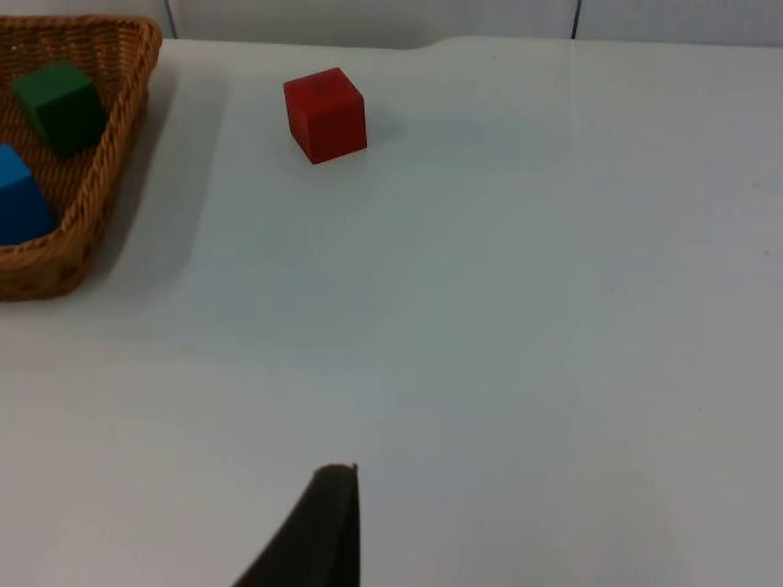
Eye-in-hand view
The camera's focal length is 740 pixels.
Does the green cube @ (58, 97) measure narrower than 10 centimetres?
Yes.
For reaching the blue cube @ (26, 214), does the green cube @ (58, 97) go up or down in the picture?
Down.
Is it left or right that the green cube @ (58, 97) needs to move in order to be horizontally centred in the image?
Right.
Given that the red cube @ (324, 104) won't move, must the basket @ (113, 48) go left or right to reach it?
Right.
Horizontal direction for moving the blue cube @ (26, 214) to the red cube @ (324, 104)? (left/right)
Right.
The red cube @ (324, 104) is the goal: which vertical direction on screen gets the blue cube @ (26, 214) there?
Up.
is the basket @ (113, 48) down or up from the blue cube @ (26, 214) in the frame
Up.
